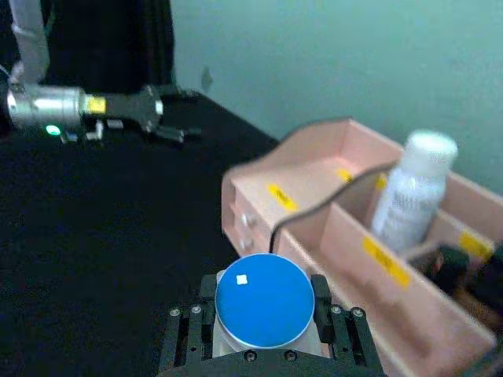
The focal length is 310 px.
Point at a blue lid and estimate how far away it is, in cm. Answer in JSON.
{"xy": [264, 298], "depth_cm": 14.3}
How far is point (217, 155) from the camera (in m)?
0.60
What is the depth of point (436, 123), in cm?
39.0
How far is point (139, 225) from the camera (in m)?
0.42
